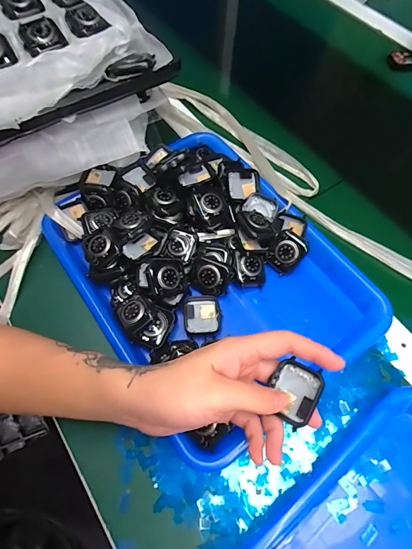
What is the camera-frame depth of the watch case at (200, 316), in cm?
36.8
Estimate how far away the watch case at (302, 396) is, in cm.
27.0
